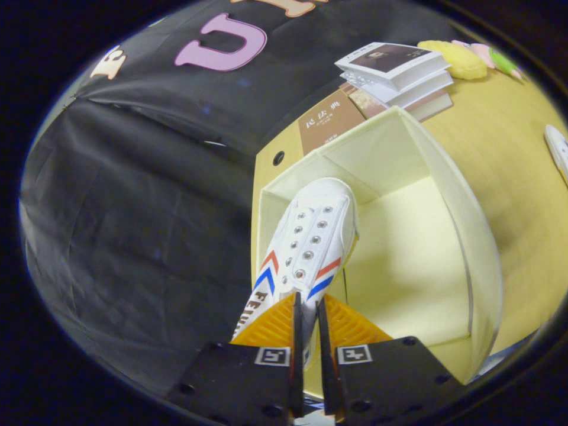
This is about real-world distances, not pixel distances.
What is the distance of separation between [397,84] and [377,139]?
0.652 ft

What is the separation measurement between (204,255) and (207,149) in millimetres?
536

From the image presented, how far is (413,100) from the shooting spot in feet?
0.768

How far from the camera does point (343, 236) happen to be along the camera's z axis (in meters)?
0.140

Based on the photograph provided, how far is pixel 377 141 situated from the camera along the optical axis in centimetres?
17.1

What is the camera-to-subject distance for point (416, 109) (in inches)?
9.67

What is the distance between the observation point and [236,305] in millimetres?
608

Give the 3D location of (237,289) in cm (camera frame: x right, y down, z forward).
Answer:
(-17.7, 31.5, 64.4)

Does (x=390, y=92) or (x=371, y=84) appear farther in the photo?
(x=371, y=84)

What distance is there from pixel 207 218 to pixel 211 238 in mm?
87

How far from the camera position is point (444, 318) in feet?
0.453

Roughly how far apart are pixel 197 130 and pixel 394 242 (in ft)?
3.006

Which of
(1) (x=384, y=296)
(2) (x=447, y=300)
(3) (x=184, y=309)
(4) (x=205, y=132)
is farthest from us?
(4) (x=205, y=132)

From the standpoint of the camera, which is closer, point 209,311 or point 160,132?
point 209,311

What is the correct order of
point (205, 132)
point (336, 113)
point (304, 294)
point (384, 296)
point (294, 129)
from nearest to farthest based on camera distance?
point (304, 294), point (384, 296), point (336, 113), point (294, 129), point (205, 132)

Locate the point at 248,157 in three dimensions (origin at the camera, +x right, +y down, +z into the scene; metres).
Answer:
(-0.190, -0.329, 0.954)

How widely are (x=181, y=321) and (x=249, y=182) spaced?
72.8cm

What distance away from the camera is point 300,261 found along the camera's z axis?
0.450 ft

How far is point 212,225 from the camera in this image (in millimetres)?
706

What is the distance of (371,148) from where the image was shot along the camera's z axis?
18.1 centimetres

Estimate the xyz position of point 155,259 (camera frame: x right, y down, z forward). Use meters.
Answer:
(-0.421, 0.163, 0.513)

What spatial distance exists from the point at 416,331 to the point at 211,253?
0.654 metres

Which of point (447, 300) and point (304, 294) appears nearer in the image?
point (304, 294)
